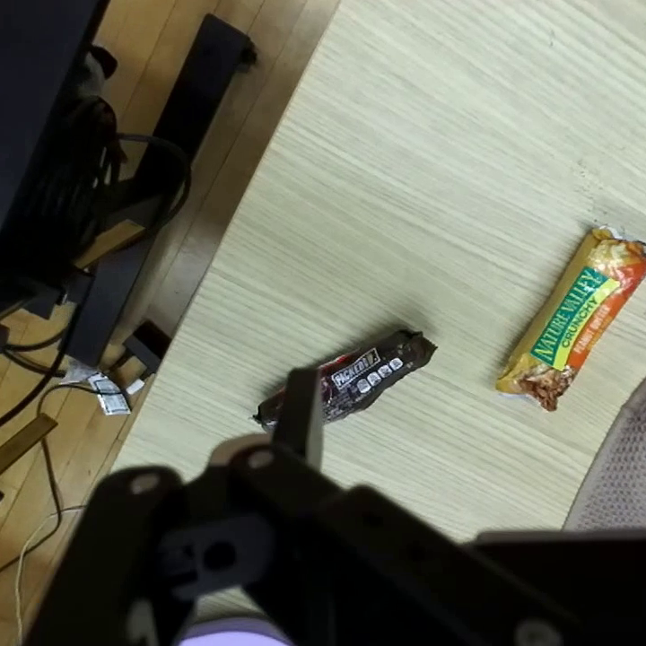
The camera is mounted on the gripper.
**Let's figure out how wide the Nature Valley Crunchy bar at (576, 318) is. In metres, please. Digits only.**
0.041

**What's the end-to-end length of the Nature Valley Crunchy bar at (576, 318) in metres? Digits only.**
0.120

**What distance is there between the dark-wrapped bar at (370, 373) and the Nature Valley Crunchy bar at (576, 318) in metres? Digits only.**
0.134

